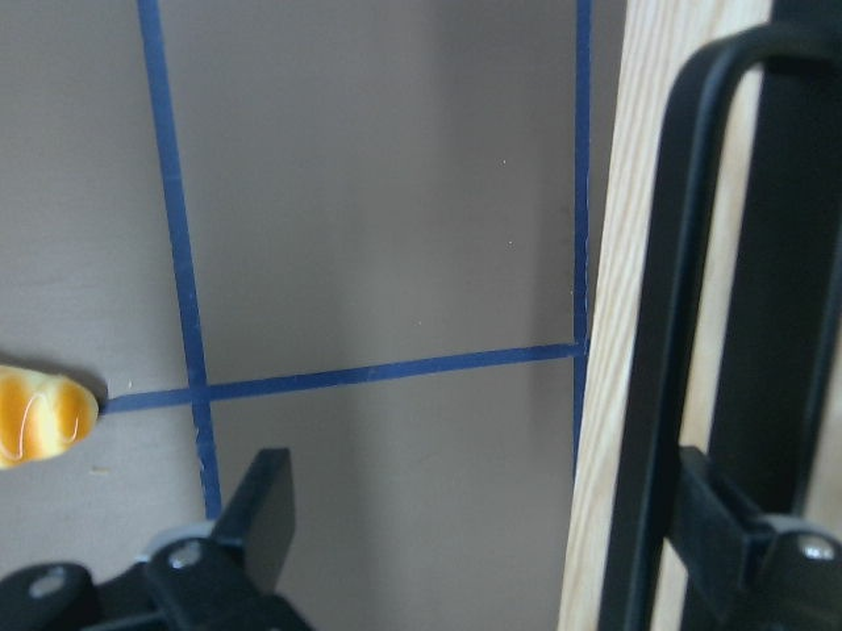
**left or right for the toy bread roll**
left

**How far past the fingertips, in the pointing direction, is the toy bread roll? Report lengths in centimeters.**
approximately 14.4 cm

